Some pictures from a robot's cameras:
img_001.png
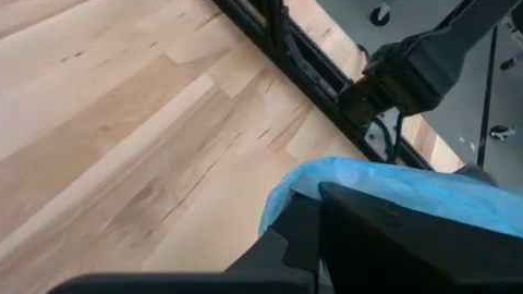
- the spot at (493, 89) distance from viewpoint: 2911 millimetres
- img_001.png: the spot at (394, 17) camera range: 2434 millimetres
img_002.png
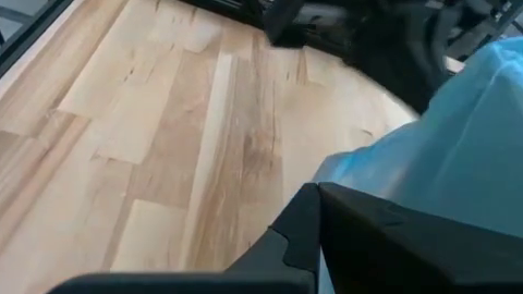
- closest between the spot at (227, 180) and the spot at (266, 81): The spot at (227, 180)
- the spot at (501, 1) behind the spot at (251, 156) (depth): 2595 millimetres
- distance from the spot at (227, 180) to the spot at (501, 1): 3669 millimetres
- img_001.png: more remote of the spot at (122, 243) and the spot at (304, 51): The spot at (304, 51)
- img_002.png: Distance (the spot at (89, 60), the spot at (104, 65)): 17 millimetres
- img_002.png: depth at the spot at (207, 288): 36 millimetres
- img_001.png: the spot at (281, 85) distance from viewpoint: 470 millimetres
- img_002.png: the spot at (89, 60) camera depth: 379 millimetres
